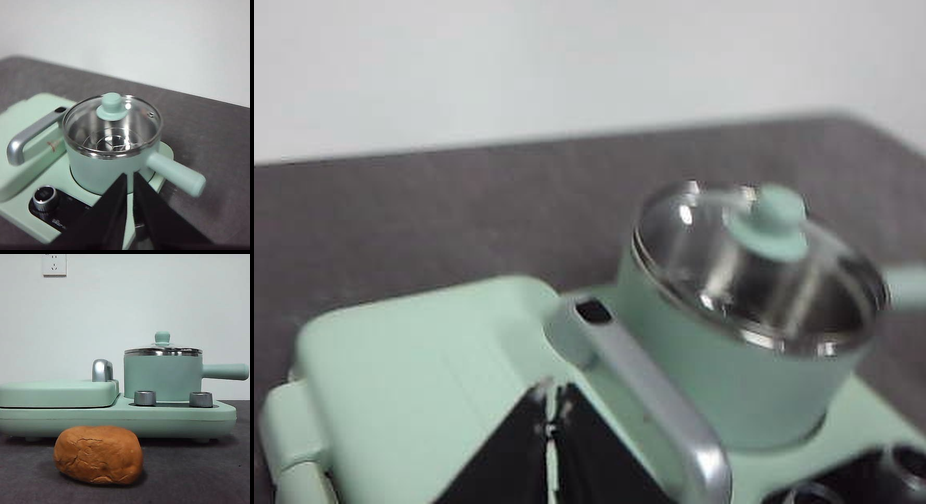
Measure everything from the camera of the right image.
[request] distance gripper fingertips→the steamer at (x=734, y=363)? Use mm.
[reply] 293
